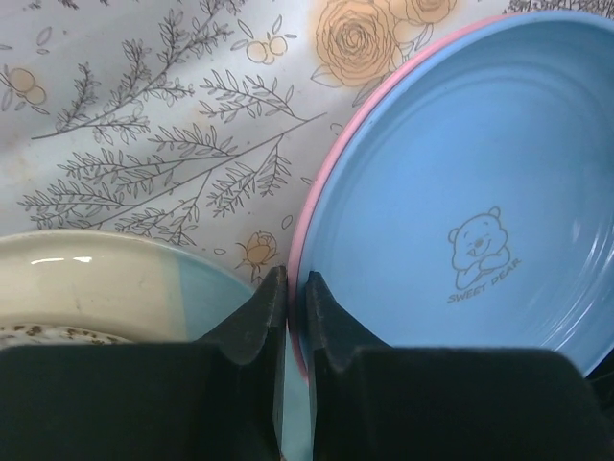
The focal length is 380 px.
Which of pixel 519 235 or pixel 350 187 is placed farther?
pixel 519 235

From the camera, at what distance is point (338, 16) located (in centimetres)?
17.5

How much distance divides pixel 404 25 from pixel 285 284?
138mm

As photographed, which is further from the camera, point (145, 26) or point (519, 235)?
point (519, 235)

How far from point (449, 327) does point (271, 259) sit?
3.98 inches

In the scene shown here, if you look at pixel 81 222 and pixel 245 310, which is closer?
pixel 245 310

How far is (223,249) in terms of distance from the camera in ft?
0.67

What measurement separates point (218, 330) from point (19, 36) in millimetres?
164

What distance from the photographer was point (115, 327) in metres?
0.15

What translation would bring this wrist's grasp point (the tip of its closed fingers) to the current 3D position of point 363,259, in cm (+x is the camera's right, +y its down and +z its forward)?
(2.9, -0.7, 1.5)

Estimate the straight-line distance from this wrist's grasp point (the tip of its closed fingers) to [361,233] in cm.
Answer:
3.5

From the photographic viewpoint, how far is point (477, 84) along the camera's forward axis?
0.488 feet

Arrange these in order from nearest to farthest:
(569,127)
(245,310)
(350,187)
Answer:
(245,310) → (350,187) → (569,127)

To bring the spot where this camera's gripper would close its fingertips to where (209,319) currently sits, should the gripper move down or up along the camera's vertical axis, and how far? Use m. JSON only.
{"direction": "down", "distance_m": 0.021}

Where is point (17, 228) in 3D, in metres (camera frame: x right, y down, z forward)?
(-0.140, -0.003, 0.184)

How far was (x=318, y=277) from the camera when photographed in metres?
0.14

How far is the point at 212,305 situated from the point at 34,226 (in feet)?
0.33

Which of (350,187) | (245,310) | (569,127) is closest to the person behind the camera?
(245,310)

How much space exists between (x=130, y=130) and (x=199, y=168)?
0.117ft

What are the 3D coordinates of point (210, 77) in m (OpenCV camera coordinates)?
(-0.042, -0.073, 0.175)

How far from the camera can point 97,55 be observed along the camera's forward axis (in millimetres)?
166

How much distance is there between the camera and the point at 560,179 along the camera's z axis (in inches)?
7.15

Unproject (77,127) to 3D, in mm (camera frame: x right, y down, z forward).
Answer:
(-104, -50, 174)

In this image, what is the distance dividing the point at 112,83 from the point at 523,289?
0.23 meters

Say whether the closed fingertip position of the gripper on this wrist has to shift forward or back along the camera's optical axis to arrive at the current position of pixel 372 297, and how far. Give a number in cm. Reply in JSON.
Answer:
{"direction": "forward", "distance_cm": 2.4}

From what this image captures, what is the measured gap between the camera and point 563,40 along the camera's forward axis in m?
0.14

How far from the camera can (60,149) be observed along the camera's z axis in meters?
0.18
